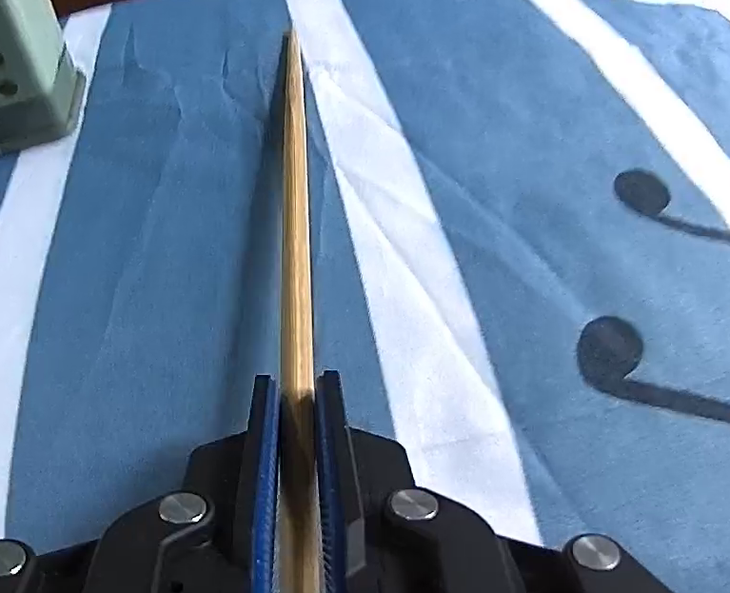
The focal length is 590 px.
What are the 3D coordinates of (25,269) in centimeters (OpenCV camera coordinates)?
(-11.6, -0.7, 17.8)

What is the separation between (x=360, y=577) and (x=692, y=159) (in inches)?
8.03

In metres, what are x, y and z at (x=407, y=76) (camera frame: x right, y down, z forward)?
(0.019, -0.091, 0.234)

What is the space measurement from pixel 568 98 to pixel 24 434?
231mm

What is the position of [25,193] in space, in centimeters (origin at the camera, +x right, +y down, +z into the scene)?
(-13.3, -3.9, 20.2)

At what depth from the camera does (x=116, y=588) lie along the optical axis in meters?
0.058

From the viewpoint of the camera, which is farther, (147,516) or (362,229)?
(362,229)

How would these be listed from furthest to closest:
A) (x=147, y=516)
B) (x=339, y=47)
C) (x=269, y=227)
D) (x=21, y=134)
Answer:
(x=339, y=47) → (x=21, y=134) → (x=269, y=227) → (x=147, y=516)

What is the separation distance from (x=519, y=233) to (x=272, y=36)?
160 mm

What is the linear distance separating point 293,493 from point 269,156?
133 millimetres

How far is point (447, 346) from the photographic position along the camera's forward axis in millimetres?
157

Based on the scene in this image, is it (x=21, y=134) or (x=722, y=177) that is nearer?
(x=722, y=177)

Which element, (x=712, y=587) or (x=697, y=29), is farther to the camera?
(x=697, y=29)

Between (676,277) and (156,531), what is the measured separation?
6.37 inches

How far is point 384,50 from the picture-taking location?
249 millimetres

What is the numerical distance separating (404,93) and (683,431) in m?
0.163

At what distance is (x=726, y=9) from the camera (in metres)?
0.286

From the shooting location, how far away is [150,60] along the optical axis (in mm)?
254

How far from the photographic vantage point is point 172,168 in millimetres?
204

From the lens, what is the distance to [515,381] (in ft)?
0.489

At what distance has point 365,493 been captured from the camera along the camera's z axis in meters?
0.081

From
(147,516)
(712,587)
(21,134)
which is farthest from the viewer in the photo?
(21,134)

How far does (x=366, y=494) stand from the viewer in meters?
0.081
